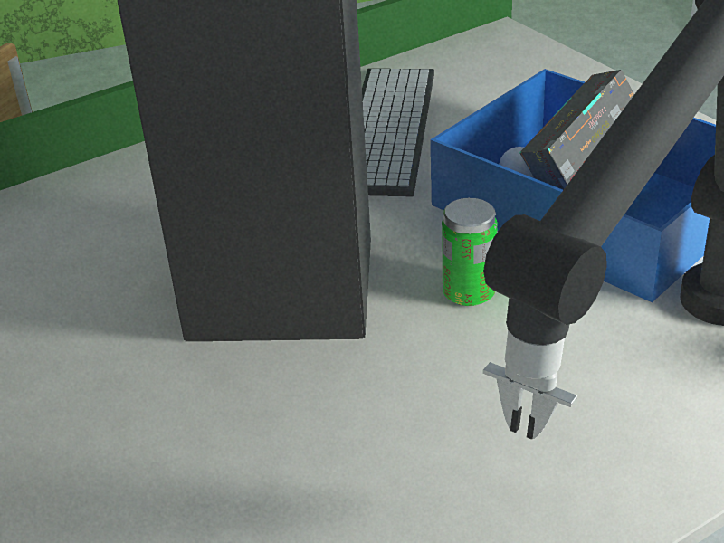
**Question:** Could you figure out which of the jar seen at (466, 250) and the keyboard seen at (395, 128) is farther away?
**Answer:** The keyboard sits farther back.

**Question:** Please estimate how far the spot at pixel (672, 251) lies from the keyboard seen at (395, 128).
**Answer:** Straight line: 2.0 feet.

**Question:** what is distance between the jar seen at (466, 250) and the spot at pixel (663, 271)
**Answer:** Close to 0.9 feet.

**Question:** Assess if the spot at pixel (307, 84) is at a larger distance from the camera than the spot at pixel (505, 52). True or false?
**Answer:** false

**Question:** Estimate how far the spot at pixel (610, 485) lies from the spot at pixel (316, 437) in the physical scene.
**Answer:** It's about 1.2 feet.

